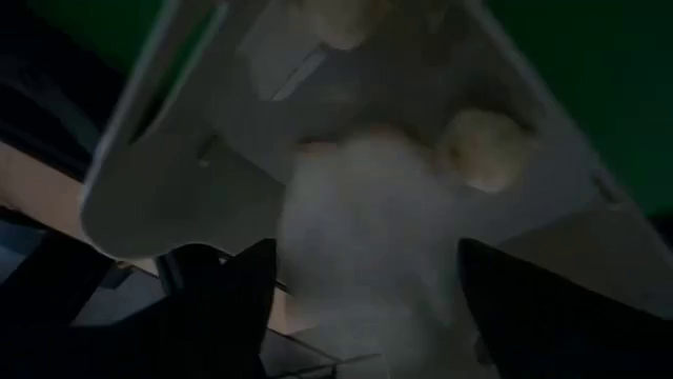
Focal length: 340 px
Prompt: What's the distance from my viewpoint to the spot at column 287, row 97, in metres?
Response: 0.174 m

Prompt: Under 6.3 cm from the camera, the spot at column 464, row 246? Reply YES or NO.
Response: NO

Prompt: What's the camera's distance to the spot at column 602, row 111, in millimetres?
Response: 165 mm

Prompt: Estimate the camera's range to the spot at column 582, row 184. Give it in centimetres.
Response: 20.3 cm

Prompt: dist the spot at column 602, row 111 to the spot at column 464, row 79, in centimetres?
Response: 7.1 cm

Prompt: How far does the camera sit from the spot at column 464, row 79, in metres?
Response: 0.160 m

